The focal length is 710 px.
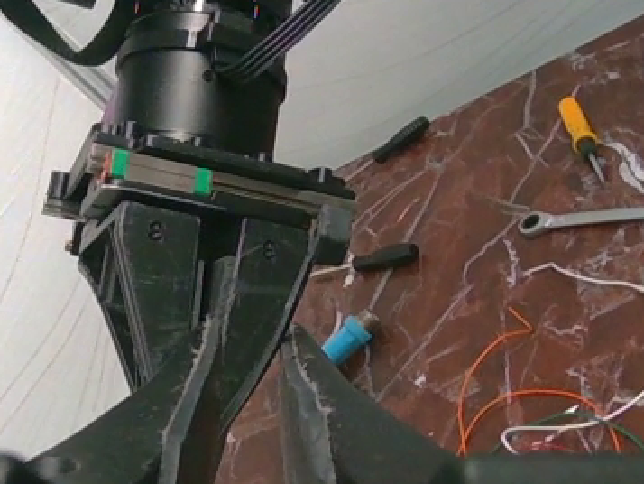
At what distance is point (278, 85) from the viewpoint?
0.800 ft

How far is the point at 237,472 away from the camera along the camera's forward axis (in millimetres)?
625

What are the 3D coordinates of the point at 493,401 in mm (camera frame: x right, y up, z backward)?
(115, -108, -489)

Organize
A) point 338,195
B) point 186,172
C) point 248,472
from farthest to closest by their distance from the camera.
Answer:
point 248,472 > point 338,195 > point 186,172

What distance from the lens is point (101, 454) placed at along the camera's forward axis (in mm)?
78

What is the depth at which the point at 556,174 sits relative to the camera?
1.980ft

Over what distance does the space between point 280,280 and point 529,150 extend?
498 millimetres

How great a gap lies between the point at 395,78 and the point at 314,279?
10.48 inches

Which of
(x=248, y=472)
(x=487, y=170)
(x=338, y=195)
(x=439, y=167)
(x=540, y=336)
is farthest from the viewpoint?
(x=439, y=167)

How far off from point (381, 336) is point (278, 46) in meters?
0.43

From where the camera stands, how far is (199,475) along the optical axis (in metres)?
0.10

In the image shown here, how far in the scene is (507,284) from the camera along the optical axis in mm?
558

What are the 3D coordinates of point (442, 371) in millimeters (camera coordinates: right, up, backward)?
(90, -97, -542)

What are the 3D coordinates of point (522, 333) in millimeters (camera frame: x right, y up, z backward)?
(141, -65, -516)

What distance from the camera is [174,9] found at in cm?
22.6

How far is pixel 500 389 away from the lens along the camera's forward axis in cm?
49.6

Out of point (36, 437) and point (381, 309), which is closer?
point (381, 309)

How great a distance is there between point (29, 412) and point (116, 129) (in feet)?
2.02

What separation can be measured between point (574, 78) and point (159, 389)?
0.65m

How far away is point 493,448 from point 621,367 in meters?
0.09

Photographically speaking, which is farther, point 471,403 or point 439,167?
point 439,167

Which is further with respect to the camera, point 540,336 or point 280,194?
point 540,336

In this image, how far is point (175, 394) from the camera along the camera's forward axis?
0.10 meters
